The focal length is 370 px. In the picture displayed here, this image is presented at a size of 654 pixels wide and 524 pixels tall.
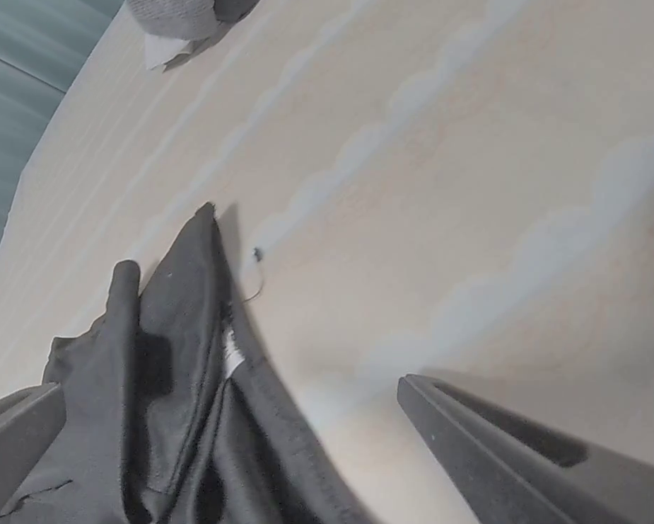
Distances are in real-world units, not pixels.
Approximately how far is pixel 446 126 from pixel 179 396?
15.0cm

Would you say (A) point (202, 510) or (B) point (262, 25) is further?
(B) point (262, 25)

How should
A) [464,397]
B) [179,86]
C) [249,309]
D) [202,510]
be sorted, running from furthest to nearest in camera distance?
1. [179,86]
2. [249,309]
3. [202,510]
4. [464,397]

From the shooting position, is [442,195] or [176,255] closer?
[442,195]

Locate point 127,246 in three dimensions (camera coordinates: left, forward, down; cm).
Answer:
(15.0, 25.1, -0.8)

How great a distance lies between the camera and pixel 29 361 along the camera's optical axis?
1.112 ft

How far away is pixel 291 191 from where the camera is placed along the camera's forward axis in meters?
0.164

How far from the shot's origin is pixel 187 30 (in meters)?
0.239

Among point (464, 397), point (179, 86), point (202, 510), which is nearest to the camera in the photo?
point (464, 397)

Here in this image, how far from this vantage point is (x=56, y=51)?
1.081 metres

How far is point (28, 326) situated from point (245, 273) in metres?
0.417

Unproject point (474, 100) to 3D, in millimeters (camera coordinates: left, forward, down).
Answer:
(-54, 122, -54)

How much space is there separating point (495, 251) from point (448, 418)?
1.97 inches

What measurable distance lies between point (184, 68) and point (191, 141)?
0.112 m

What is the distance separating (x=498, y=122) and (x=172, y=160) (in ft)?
0.712

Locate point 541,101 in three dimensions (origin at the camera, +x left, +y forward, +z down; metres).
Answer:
(-0.072, 0.108, -0.047)

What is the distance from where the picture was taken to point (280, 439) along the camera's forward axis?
127 millimetres

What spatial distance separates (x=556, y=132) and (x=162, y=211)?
0.732 feet

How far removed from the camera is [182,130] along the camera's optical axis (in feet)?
0.823

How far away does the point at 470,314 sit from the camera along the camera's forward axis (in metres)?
0.108

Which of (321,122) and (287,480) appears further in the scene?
(321,122)

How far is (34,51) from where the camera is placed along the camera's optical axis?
1.032m

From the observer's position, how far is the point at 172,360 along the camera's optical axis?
0.157 metres
